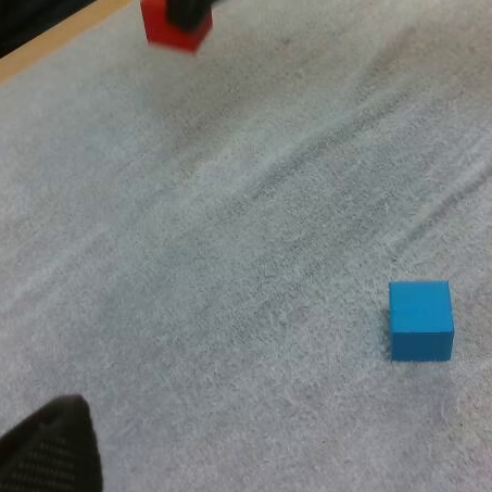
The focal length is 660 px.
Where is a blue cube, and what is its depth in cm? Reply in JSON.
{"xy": [421, 318], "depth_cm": 39.9}
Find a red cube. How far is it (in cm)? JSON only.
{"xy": [163, 29], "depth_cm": 49.9}
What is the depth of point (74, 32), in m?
0.700
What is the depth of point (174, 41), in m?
0.505
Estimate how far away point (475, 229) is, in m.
0.471
